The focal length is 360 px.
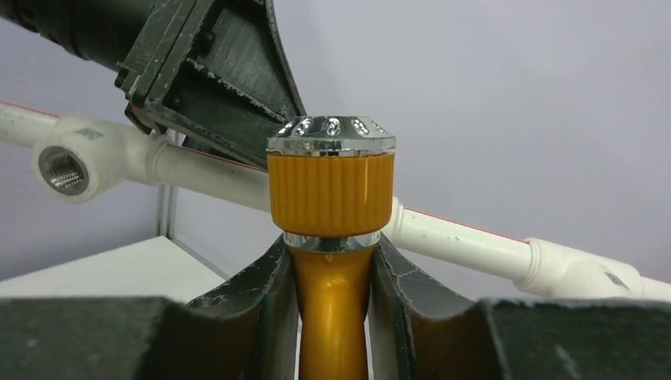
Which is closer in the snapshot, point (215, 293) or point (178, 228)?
point (215, 293)

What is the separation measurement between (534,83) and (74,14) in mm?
449

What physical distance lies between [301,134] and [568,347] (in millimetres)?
76

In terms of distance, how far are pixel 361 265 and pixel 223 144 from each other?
0.080 metres

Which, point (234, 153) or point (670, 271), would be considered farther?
point (670, 271)

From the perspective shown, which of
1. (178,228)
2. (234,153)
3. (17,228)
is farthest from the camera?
(178,228)

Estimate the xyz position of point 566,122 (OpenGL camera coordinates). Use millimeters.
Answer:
(271, 79, -419)

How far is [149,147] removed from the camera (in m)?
0.214

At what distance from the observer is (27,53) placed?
536 millimetres

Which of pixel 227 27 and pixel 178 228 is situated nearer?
pixel 227 27

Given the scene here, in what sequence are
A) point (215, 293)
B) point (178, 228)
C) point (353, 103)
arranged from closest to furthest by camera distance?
point (215, 293) < point (353, 103) < point (178, 228)

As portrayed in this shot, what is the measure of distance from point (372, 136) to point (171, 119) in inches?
3.24

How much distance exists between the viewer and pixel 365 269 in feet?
0.346

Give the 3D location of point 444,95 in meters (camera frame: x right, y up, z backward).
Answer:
(0.148, 0.128, -0.489)

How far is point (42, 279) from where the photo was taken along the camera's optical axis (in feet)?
2.032

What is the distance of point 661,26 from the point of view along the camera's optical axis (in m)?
0.364

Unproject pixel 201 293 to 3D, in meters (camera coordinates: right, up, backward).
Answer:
(-0.253, -0.196, -0.683)

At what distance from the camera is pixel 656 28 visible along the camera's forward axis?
36.6cm

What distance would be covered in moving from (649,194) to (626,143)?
0.198ft

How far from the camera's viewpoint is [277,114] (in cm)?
16.2

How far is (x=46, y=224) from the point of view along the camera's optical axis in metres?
0.656

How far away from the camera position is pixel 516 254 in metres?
0.207

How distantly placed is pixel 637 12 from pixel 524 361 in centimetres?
49.4
